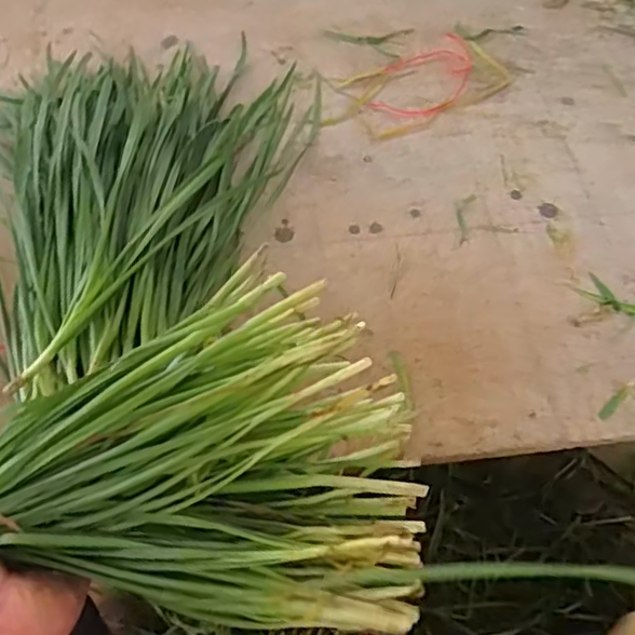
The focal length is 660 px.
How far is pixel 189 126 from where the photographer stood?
0.636 m

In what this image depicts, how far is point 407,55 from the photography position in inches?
28.50

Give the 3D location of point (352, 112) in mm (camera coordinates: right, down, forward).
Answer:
(36, -211, 679)

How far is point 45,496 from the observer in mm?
320

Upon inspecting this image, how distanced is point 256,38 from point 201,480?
57.9 cm

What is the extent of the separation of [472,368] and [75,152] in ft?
1.197

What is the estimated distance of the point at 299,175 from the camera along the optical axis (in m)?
0.625

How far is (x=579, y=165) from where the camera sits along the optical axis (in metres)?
0.622

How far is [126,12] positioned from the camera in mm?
785

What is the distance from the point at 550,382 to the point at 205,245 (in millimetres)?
296

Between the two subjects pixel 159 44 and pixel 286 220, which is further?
pixel 159 44

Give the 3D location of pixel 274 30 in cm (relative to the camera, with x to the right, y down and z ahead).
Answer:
(-4.9, -32.8, 75.4)

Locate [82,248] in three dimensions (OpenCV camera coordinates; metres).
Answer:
(-0.176, -0.051, 0.493)

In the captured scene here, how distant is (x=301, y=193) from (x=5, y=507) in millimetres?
382

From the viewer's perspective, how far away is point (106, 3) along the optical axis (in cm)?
79.4

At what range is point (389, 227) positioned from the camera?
0.589 metres

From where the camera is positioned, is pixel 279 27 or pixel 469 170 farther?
pixel 279 27

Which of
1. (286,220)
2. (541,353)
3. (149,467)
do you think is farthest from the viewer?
(286,220)

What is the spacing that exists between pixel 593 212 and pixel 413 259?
0.173 meters

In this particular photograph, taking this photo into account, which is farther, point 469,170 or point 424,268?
point 469,170

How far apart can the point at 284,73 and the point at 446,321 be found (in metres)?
0.348

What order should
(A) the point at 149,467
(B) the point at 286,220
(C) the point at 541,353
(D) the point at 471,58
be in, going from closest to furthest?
(A) the point at 149,467
(C) the point at 541,353
(B) the point at 286,220
(D) the point at 471,58

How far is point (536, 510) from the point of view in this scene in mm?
773
